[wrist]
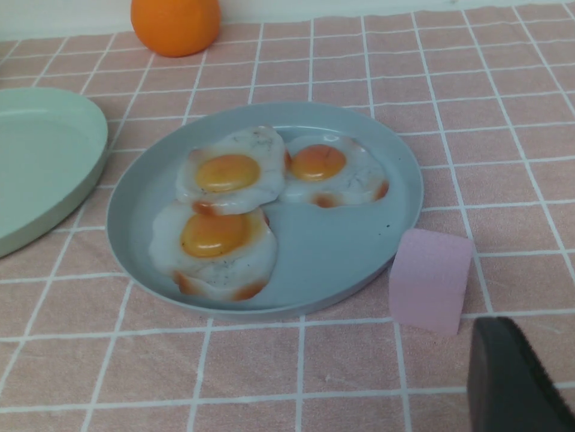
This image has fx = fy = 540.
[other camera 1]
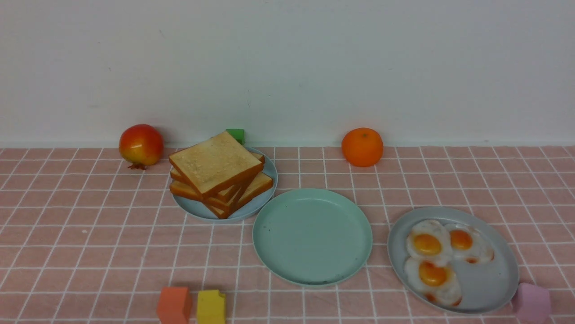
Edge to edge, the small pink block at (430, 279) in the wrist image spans 1.4in.
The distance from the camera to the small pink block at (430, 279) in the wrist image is 9.8in.
